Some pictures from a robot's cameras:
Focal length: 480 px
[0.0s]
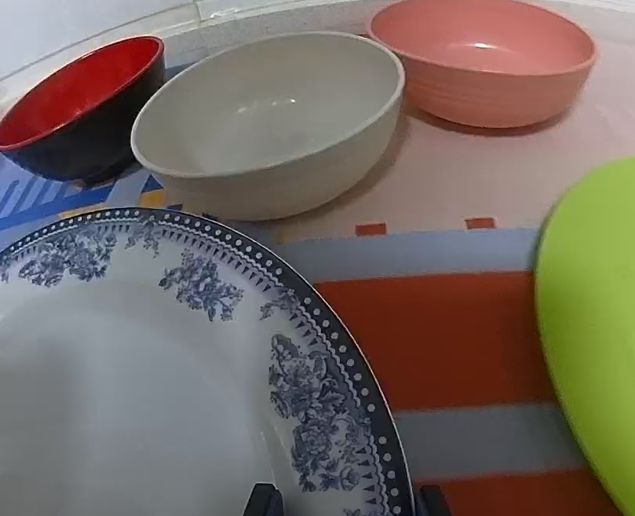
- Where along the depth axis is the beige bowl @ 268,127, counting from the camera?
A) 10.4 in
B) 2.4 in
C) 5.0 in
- A
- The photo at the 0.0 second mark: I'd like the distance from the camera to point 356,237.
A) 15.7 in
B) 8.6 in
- B
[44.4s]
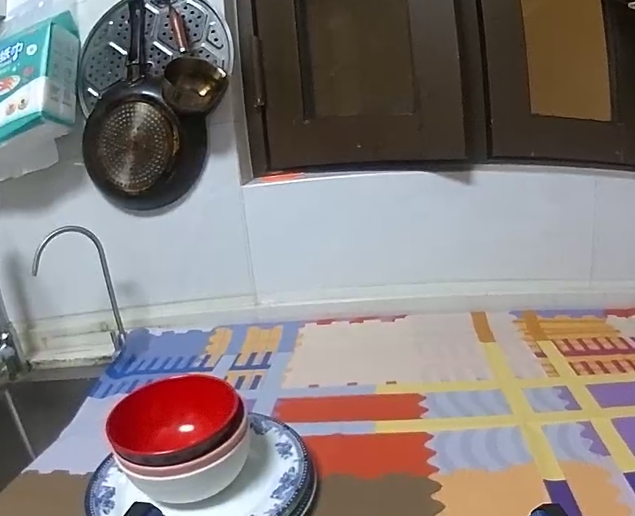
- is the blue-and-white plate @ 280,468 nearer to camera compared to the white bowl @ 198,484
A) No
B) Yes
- A
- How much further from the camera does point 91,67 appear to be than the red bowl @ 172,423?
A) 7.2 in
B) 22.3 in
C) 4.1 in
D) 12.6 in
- D
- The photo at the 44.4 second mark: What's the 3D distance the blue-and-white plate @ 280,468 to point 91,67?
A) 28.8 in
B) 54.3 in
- A
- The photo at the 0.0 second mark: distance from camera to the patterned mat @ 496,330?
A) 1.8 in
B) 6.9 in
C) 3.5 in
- B
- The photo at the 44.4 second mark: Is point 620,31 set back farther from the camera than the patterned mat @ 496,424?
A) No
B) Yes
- B
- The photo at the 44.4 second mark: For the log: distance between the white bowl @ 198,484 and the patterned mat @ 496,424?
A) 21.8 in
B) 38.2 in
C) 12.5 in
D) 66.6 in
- C
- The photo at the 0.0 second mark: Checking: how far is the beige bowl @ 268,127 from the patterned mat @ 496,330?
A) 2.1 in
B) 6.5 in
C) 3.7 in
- B
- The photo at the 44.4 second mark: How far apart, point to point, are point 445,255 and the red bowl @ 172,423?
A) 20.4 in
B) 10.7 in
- A
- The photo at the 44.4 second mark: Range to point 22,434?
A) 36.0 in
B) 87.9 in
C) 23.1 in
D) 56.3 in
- C
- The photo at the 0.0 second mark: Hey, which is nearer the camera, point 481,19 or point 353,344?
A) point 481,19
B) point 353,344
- B
